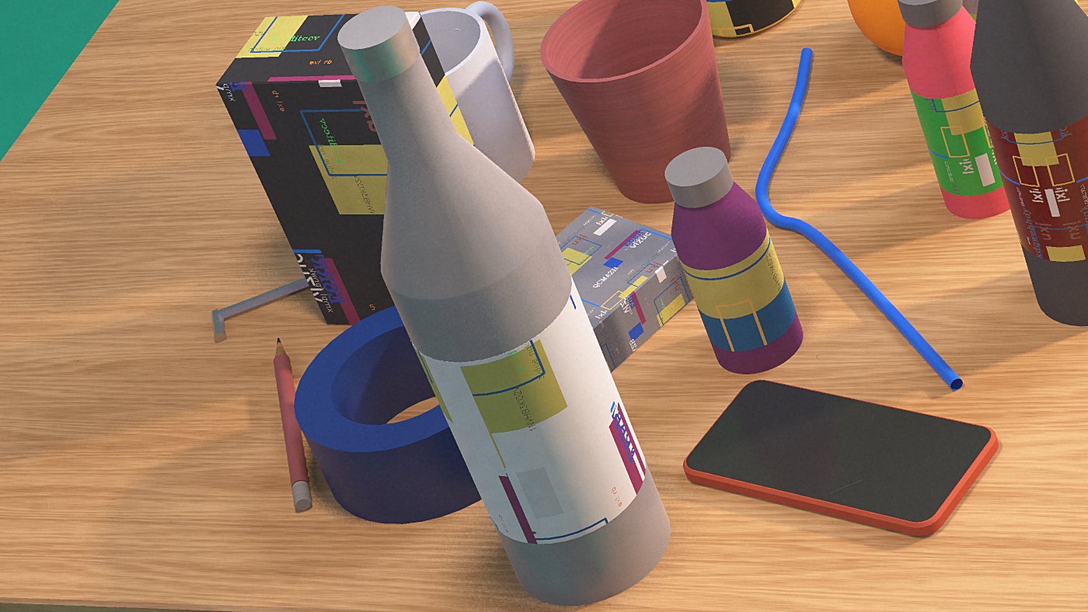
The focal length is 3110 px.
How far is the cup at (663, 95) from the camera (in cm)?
161.6
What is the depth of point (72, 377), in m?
1.700
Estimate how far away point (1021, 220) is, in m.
1.441
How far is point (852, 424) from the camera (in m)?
1.448
